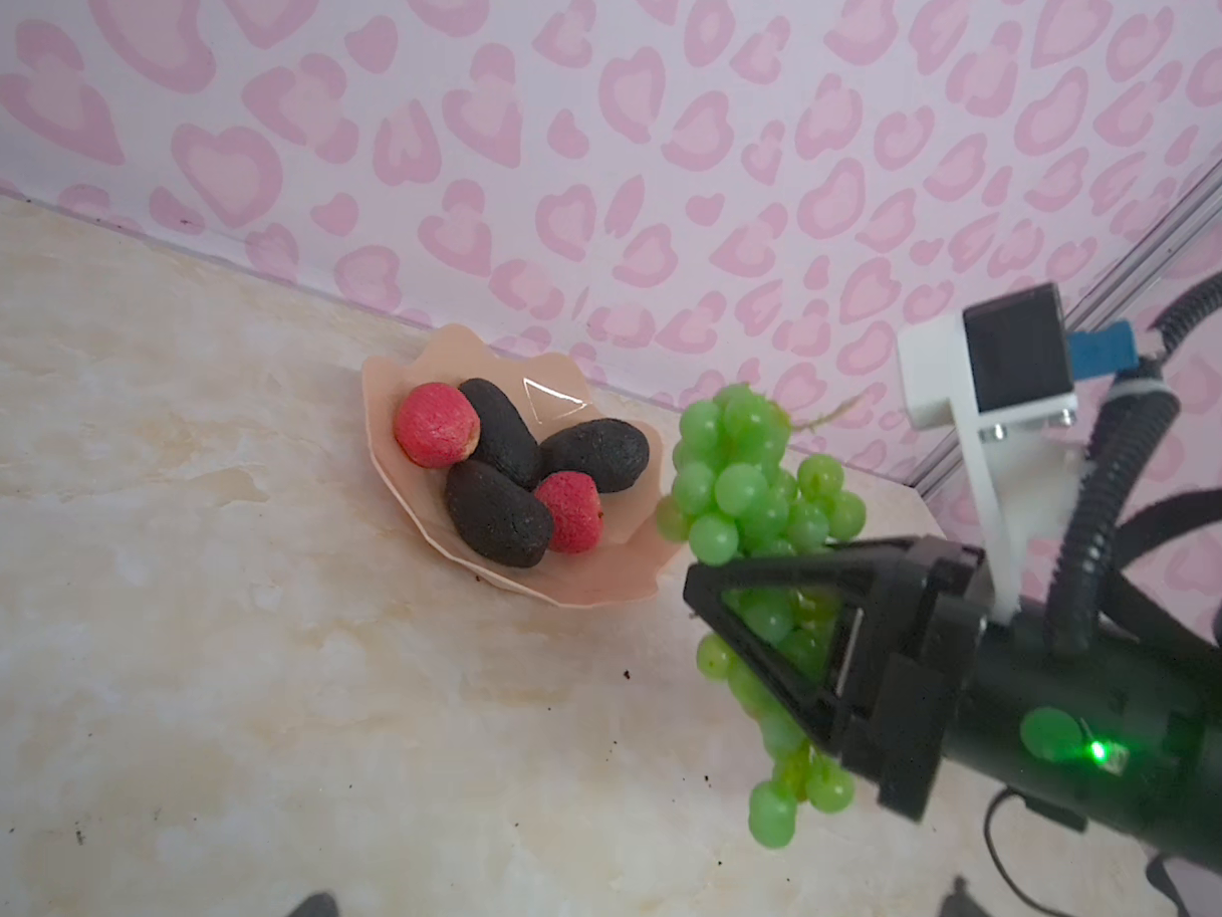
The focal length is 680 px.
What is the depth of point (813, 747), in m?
0.26
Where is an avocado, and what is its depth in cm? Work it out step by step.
Location: (506, 525)
Edges: (445, 482), (546, 552)
Size in pixels = sqrt((546 - 445)**2 + (552 - 482)**2) = 123 px
Actual size ~ 8.3 cm
Depth = focal length * actual size / size in pixels = 680 * 8.3 / 123 = 45.9 cm
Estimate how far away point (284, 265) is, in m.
0.58
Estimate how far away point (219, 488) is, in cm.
41.1
